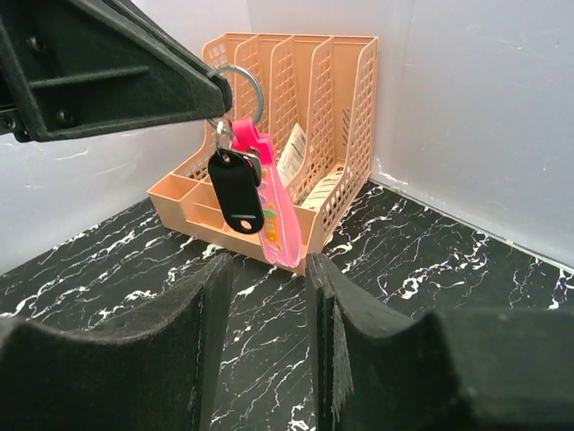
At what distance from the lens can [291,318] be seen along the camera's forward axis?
0.517 metres

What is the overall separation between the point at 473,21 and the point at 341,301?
55.6 cm

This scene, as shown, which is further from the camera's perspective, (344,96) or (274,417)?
(344,96)

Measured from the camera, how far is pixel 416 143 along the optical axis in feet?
2.135

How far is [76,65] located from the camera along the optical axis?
0.154m

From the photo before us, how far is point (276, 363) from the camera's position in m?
0.467

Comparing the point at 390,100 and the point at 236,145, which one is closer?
the point at 236,145

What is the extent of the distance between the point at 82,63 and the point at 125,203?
691 mm

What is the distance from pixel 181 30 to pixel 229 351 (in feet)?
2.073

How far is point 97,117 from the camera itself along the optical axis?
0.163 metres

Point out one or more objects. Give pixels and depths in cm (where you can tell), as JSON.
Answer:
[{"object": "black tag", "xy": [235, 190], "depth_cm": 16.4}, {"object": "keyring", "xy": [273, 211]}]

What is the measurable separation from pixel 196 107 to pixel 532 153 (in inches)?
21.09

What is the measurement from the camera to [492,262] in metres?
0.548

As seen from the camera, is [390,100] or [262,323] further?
[390,100]

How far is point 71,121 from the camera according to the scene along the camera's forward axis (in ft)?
0.529

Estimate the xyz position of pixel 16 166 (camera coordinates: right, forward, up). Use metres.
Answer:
(-0.496, 0.639, 0.096)

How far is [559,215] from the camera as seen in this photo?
522 mm

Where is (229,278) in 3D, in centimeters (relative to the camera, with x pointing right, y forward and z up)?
(-2.4, 14.7, -2.5)
